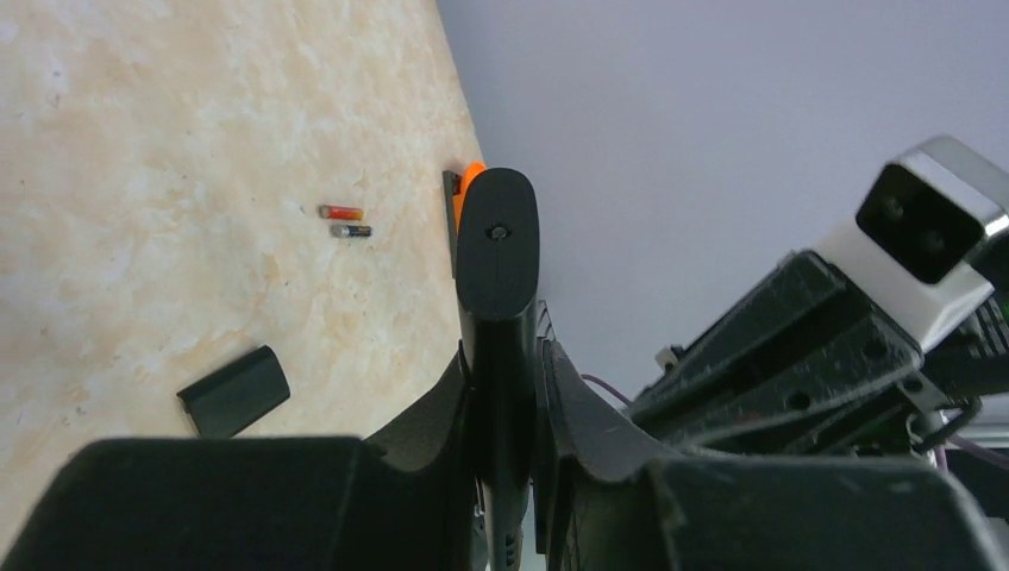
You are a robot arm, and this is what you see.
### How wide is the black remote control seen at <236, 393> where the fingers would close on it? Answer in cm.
Close to 3.7 cm.

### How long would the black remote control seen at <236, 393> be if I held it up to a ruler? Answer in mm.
59 mm.

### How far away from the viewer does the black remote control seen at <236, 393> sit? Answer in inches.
12.0 in or so.

